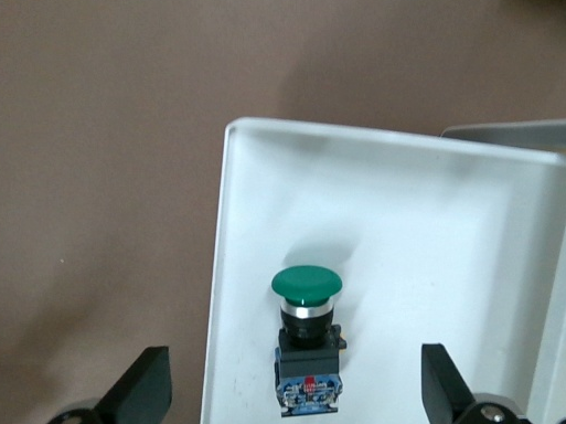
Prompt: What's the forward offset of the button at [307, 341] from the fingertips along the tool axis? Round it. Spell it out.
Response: seven centimetres

